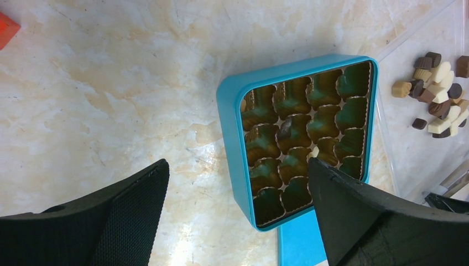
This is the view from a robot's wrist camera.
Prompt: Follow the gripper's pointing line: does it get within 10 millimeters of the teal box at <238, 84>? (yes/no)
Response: No

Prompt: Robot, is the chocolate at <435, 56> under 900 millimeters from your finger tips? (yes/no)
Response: Yes

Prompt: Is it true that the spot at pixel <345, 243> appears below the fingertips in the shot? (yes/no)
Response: Yes.

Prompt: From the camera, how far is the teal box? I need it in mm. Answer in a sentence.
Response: The depth is 235 millimeters.

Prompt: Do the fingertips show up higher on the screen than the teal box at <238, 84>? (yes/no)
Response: No.

